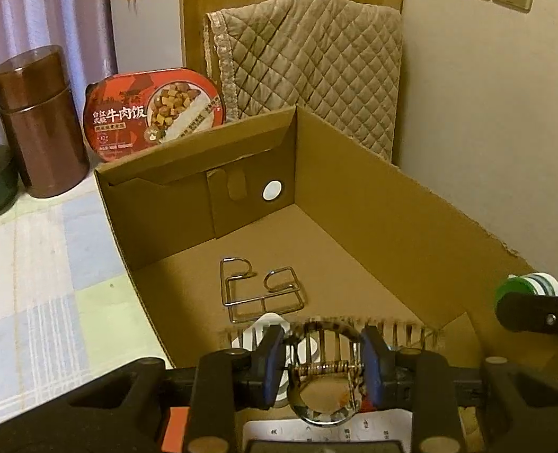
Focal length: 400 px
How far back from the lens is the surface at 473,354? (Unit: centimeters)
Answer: 27.9 cm
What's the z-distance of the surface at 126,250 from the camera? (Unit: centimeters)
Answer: 38.0 cm
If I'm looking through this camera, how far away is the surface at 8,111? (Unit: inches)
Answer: 16.7 in
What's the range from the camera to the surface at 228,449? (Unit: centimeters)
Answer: 6.1 cm
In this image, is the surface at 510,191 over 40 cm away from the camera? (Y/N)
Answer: Y
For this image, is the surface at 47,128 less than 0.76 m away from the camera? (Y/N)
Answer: Y
